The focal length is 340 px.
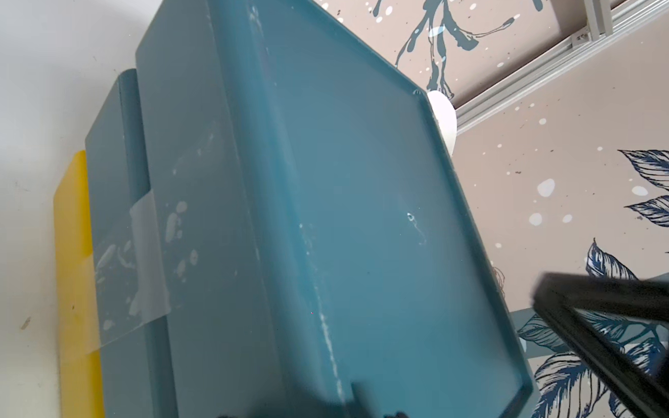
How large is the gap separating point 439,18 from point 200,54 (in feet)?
2.149

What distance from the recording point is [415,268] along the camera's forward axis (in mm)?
157

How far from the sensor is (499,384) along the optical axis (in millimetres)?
175

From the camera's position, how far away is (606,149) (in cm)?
67.8

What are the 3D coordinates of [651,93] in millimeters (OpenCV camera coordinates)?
(554, -186, 657)

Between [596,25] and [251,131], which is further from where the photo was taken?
[596,25]

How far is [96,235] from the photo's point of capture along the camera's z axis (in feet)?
0.531

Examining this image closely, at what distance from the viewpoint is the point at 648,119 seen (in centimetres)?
65.1

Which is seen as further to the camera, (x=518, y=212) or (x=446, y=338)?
(x=518, y=212)

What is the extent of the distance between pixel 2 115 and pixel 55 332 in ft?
0.519

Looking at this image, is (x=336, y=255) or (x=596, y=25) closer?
(x=336, y=255)

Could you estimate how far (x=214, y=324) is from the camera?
96 millimetres

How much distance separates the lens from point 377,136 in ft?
0.594

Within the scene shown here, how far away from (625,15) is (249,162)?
0.864 meters

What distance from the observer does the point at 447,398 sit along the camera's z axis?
0.435ft

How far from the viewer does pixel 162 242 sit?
0.123m

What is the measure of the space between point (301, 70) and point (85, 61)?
0.949 feet

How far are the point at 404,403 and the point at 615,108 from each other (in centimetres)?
79.2

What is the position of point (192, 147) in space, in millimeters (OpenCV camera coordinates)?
(-50, -20, 119)

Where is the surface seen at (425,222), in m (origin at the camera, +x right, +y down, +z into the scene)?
(0.047, 0.007, 0.186)

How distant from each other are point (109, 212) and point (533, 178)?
2.572 feet

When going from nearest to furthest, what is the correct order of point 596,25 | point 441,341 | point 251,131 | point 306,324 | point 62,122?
point 306,324 → point 251,131 → point 441,341 → point 62,122 → point 596,25

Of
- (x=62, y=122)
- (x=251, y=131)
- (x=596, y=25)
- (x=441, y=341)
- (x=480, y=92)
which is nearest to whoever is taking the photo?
(x=251, y=131)
